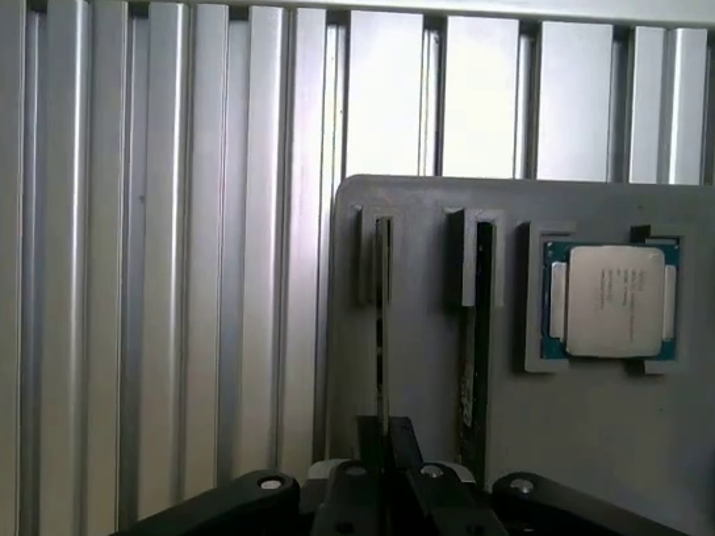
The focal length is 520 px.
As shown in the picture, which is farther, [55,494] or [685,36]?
[685,36]

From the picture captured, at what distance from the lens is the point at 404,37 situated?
0.21 meters

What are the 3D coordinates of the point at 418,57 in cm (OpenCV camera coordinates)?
(2.5, -8.6, 21.5)

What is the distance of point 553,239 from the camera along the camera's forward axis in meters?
0.20

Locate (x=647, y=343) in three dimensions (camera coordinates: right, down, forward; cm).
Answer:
(10.9, 2.9, 19.6)

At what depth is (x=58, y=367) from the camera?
20.1cm

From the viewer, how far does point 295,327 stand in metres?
0.21

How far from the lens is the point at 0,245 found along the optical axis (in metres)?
0.20

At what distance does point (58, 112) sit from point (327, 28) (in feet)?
0.37

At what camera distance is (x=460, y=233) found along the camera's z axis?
19.0 centimetres

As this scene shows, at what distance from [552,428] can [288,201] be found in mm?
140

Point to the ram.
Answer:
(384, 331)

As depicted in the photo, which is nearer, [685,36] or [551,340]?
[551,340]

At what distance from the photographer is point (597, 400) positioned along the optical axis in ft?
0.69

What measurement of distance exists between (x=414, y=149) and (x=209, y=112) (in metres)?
0.08

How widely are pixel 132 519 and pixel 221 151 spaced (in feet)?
0.51

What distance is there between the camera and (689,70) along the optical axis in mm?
223

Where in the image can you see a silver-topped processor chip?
(609, 301)
